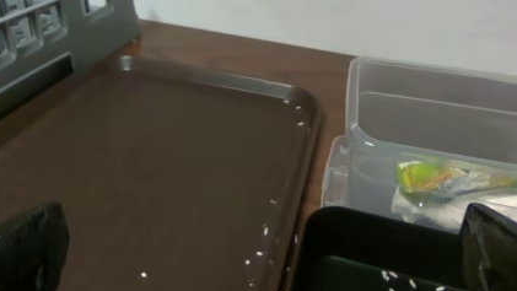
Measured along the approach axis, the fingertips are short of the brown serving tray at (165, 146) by 26.0cm.
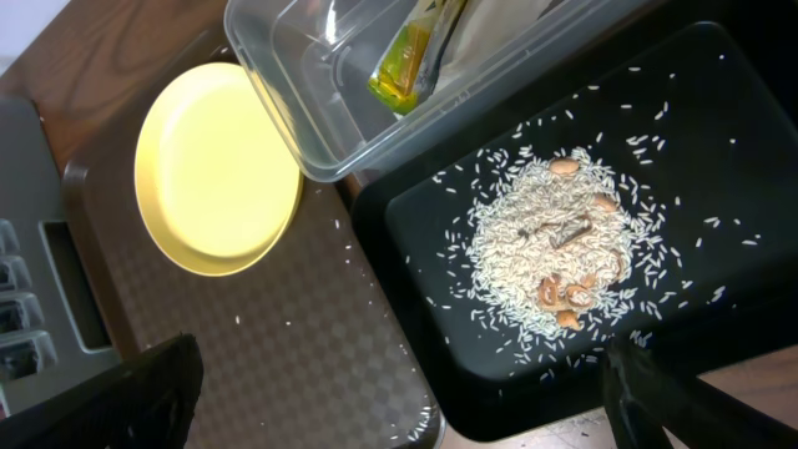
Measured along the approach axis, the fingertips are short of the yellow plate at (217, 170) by 28.5cm.
